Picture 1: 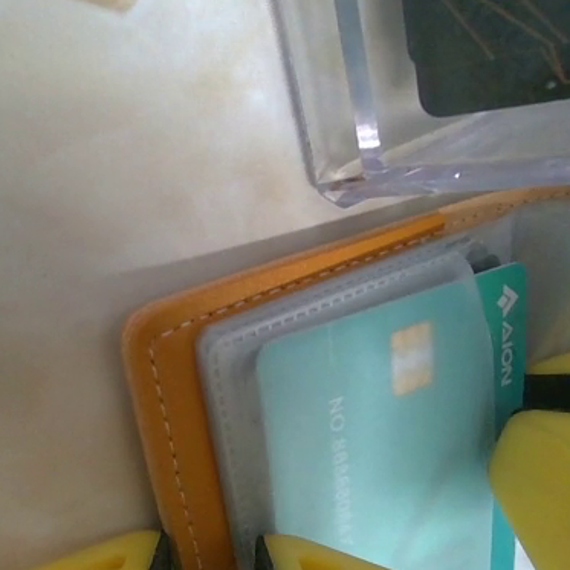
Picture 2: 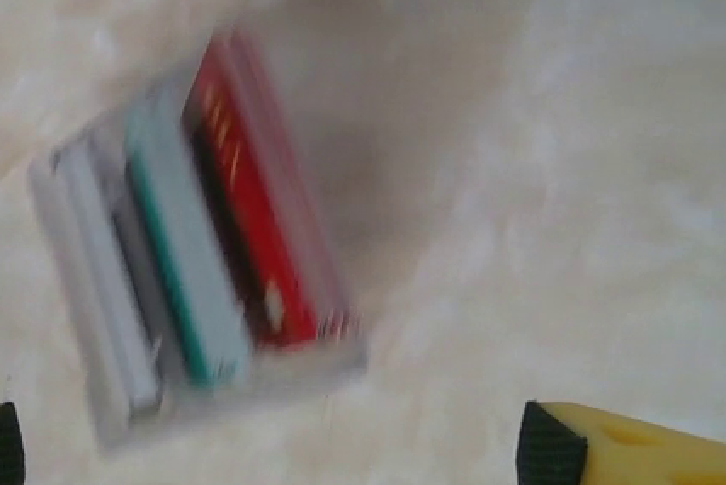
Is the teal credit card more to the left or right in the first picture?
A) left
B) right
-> B) right
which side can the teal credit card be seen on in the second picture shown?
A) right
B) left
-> B) left
